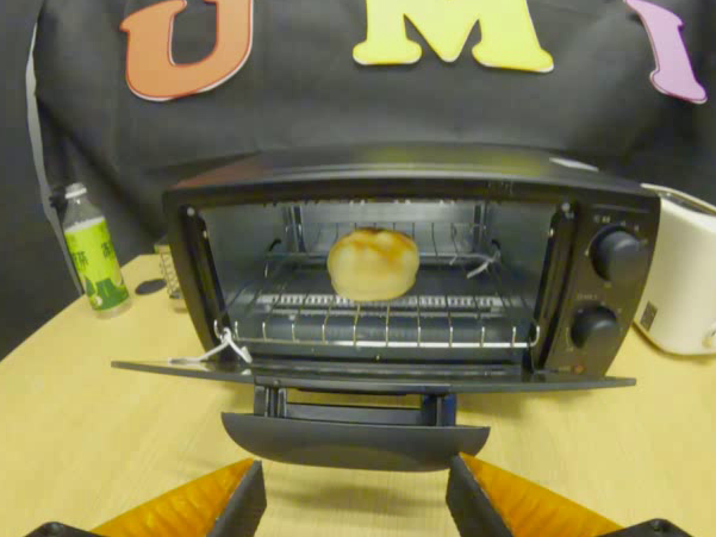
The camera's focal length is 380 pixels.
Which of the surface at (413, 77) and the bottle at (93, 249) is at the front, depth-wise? bottle at (93, 249)
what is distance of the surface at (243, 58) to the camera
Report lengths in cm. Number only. 54.9
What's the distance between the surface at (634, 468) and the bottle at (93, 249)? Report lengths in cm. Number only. 61.3
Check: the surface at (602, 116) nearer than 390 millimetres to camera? nope
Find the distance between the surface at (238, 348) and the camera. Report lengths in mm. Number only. 294
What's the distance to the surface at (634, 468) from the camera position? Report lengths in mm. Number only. 183
